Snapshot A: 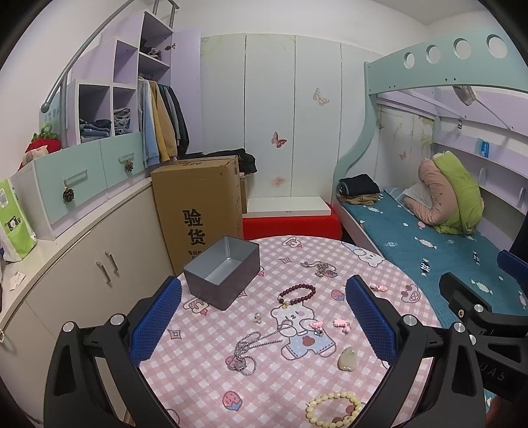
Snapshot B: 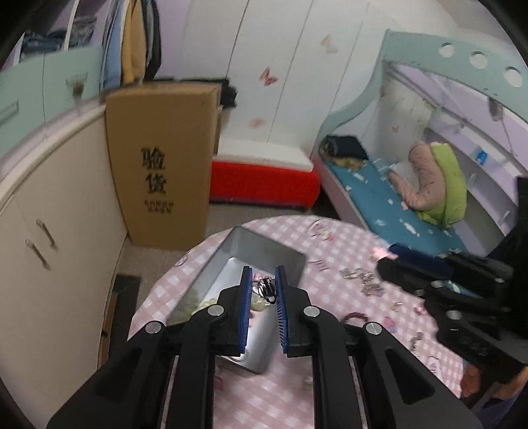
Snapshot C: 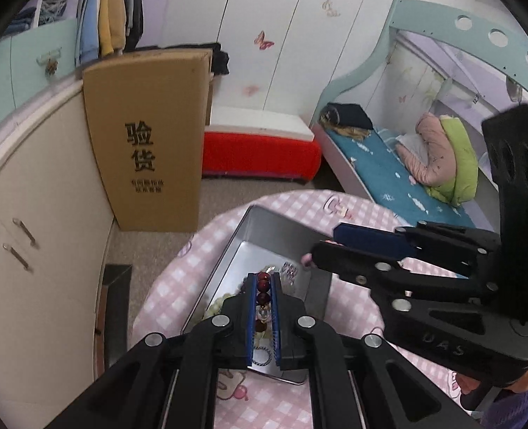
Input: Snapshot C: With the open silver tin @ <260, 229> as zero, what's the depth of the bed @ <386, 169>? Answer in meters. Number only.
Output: 0.918
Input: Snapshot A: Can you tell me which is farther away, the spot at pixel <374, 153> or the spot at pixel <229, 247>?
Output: spot at pixel <374, 153>
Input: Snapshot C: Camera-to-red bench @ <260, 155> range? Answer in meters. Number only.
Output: 1.244
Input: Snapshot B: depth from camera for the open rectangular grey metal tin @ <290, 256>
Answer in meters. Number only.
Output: 0.236
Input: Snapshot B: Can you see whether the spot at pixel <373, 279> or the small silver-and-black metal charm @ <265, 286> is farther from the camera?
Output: spot at pixel <373, 279>
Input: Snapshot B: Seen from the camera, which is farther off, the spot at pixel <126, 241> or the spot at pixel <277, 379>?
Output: spot at pixel <126, 241>
